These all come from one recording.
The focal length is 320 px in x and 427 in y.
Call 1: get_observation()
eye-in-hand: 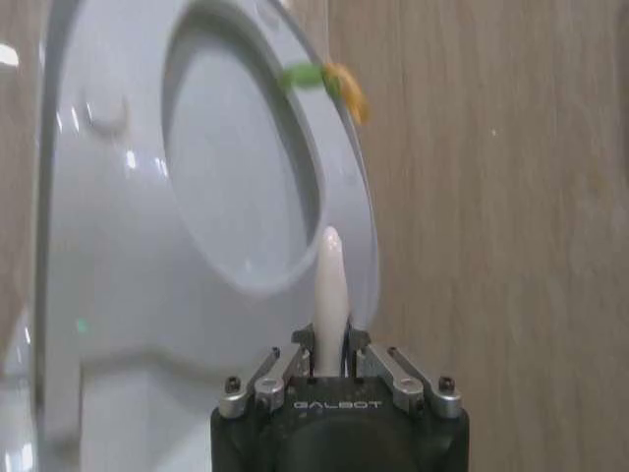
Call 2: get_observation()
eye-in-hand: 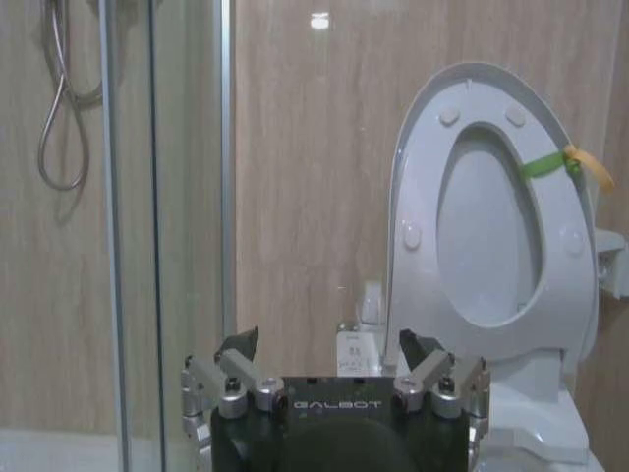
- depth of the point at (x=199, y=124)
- approximately 75.5 cm
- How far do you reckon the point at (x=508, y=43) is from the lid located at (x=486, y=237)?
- approximately 49.7 cm
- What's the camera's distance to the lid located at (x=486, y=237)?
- approximately 65.1 cm
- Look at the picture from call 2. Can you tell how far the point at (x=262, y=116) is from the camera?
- approximately 90.9 cm
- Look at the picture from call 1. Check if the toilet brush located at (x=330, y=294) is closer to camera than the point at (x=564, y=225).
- yep
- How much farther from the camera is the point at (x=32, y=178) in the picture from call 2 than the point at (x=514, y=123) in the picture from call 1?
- 35.0 cm
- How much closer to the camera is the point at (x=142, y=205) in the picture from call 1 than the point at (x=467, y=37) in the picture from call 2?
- 61.4 cm
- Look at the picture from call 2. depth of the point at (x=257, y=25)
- approximately 90.1 cm
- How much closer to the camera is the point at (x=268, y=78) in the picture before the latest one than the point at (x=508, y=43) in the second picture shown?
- 40.7 cm
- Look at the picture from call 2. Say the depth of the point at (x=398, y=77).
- approximately 89.5 cm
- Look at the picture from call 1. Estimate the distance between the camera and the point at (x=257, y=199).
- approximately 42.2 cm
